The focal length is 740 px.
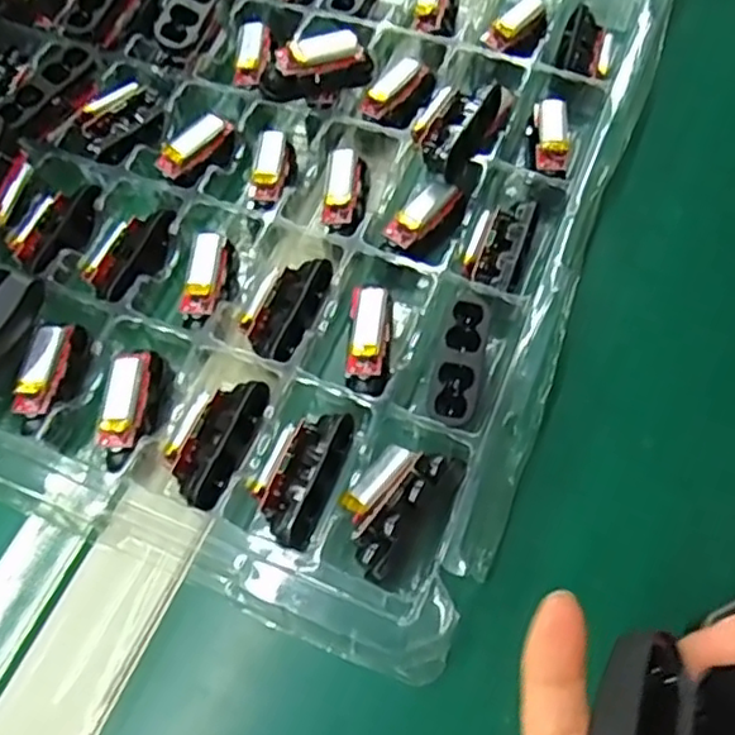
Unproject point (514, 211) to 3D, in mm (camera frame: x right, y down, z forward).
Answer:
(74, -78, 371)

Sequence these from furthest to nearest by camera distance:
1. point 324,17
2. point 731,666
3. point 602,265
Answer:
point 324,17 → point 602,265 → point 731,666

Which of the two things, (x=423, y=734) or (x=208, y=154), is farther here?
(x=208, y=154)

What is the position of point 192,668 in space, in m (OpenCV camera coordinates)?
(-0.069, 0.119, 0.295)

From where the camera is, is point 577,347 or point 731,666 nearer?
point 731,666

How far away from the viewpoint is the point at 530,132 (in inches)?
15.66

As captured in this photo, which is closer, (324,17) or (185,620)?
(185,620)

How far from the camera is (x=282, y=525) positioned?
30.0 cm

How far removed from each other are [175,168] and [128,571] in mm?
202

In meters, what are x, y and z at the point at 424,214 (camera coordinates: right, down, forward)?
(0.028, -0.074, 0.359)

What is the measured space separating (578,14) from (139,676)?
1.319 ft

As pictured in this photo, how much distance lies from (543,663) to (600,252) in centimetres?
23.3

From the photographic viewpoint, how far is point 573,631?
206mm

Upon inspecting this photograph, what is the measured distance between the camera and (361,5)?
42.5cm

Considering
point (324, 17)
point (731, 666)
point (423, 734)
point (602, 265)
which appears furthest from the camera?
point (324, 17)

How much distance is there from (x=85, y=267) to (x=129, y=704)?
202 mm

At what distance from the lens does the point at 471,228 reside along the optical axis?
360mm

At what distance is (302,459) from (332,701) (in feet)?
0.314

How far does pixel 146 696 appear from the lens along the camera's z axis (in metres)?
0.292

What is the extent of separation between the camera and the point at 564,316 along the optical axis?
0.356 m

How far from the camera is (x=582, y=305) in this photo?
14.23 inches

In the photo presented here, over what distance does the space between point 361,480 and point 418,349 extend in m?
0.066

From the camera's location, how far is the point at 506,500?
1.046 feet
